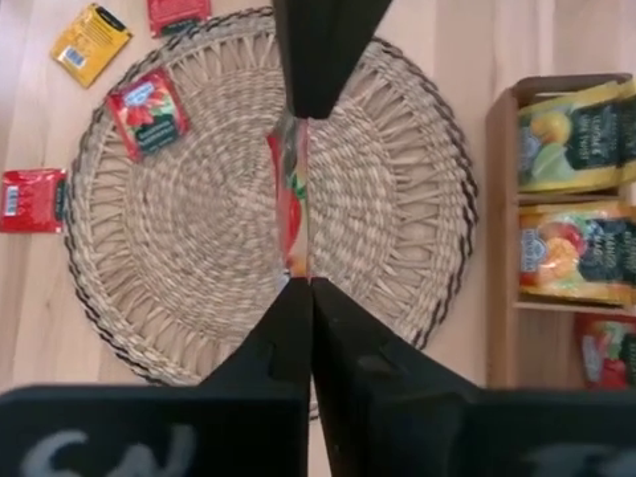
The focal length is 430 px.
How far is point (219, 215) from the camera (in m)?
0.390
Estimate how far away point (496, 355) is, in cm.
31.3
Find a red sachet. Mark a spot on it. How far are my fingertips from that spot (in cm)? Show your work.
Where the fingertips would meet: at (304, 309), depth ≈ 10.9 cm
Red sachet: at (33, 187), depth ≈ 43.2 cm
Ahead = object depth − fingertip depth = 43.2 − 10.9 = 32.3 cm
Right of the fingertips ≈ -24.2 cm
Down from the fingertips ≈ -6.8 cm
Straight-line distance = √(ahead² + right² + down²) = √(32.3² + (-24.2)² + (-6.8)²) = 40.9 cm
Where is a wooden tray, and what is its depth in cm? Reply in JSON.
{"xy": [534, 353], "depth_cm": 32.0}
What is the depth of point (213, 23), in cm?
41.6
